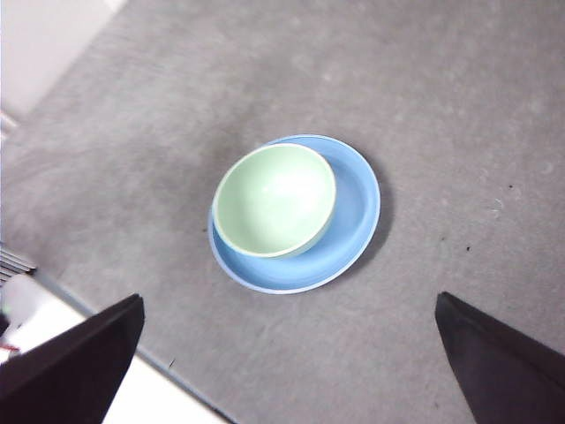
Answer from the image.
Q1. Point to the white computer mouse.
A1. I don't see a white computer mouse.

